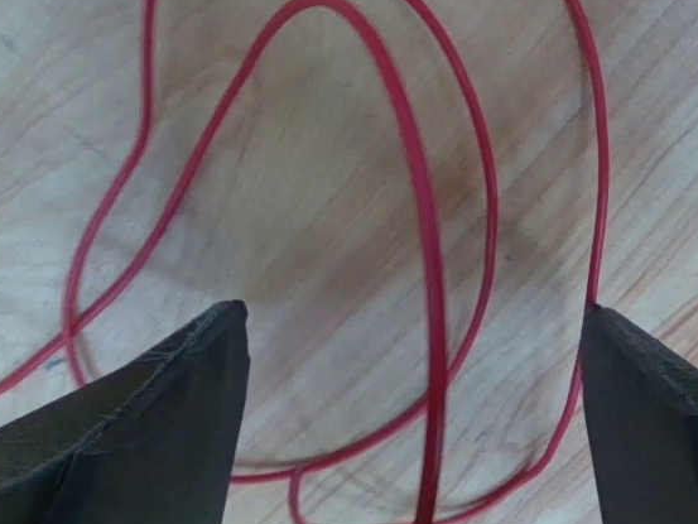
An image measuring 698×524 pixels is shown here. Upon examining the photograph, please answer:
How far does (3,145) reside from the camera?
0.484 ft

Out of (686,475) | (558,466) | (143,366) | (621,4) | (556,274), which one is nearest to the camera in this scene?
(686,475)

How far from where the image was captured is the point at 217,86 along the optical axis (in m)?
0.142

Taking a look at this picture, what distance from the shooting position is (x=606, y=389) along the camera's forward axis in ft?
0.424

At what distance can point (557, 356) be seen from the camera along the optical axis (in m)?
0.166

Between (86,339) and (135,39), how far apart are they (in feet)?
0.198

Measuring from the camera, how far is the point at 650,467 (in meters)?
0.104

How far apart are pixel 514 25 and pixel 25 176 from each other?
9.0 cm

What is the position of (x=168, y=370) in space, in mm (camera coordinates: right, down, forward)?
(-24, 14, 112)

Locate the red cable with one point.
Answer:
(429, 256)

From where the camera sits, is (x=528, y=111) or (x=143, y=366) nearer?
(x=143, y=366)

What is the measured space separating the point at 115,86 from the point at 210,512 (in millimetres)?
72

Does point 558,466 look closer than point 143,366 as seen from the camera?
No

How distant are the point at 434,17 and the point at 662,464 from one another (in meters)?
0.080

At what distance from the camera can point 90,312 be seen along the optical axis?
162 mm

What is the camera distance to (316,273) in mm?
158

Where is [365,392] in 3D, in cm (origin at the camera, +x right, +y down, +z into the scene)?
(0.4, 2.7, 17.0)

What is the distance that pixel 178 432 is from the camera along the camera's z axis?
10.9 centimetres
